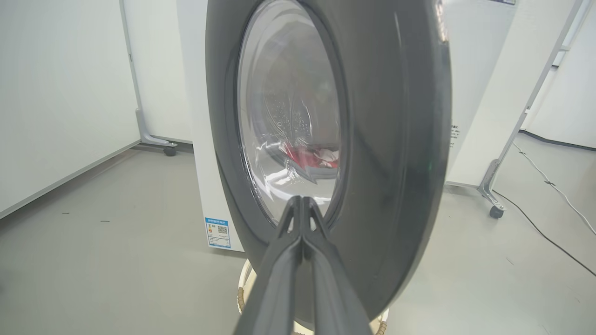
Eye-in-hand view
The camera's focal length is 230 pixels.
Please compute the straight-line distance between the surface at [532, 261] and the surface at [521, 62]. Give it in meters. 0.756
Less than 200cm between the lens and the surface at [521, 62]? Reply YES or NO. YES
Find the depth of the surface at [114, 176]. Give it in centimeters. 96.9
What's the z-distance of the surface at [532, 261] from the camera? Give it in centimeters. 80.0
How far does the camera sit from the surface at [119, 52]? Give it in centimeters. 93.0
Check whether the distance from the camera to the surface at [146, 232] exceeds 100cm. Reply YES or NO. NO
